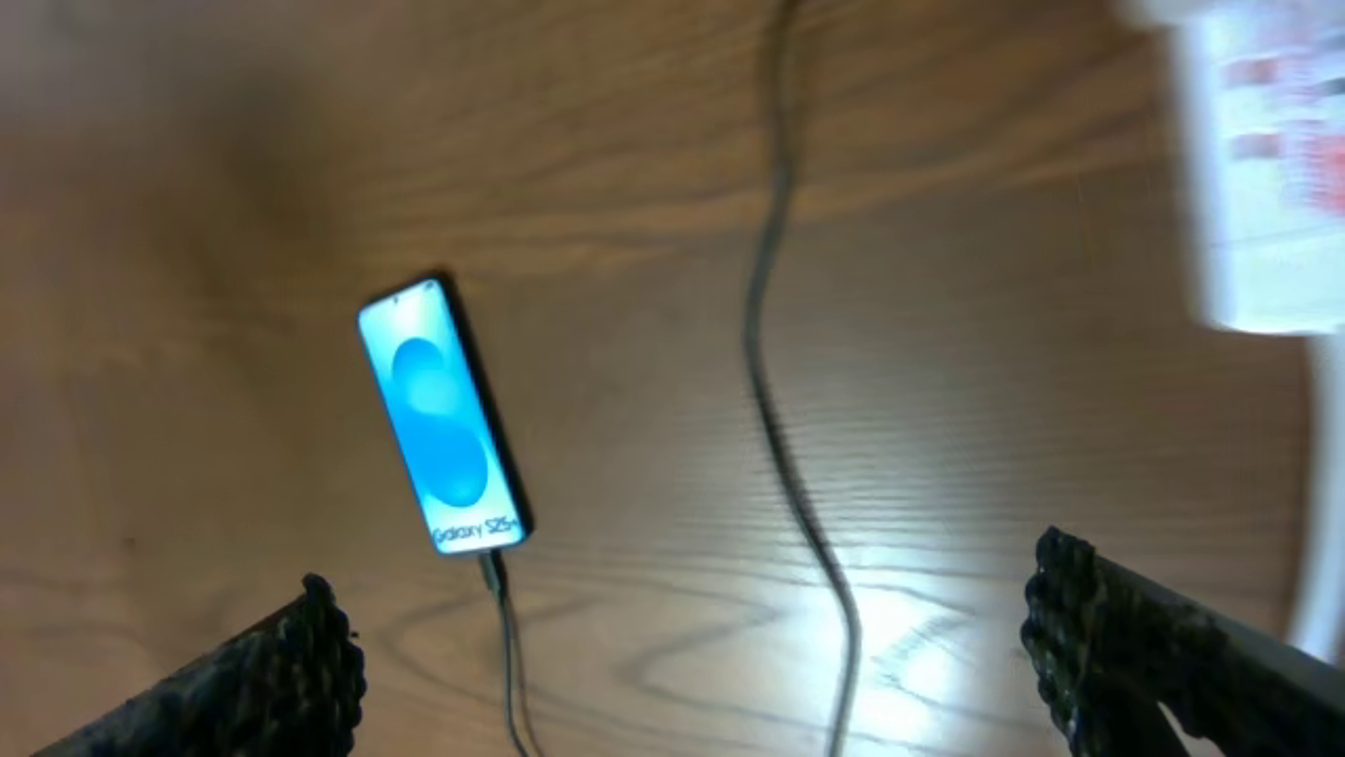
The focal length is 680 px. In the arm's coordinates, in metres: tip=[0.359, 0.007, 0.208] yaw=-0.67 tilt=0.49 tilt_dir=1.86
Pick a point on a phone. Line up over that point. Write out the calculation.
Phone: pixel (412, 322)
Going straight down, the gripper lands at: (875, 385)
Gap right in the image ≈ -0.251 m
Gap up in the image ≈ 0.019 m
Image right, in the arm's axes = (cos(yaw), sin(yaw)) = (cos(-0.67), sin(-0.67)) = (0.784, -0.621)
Image up, in the arm's axes = (-sin(yaw), cos(yaw)) = (0.621, 0.784)
Move = gap right × image right + gap up × image up = -0.251 × (0.784, -0.621) + 0.019 × (0.621, 0.784) = (-0.185, 0.171) m
Target = tip + move = (0.359, 0.007) + (-0.185, 0.171) = (0.174, 0.178) m
Distance to move = √((-0.185)² + 0.171²) = 0.252 m
Lined up already (within 0.02 m)? 0.252 ≥ 0.02, so no
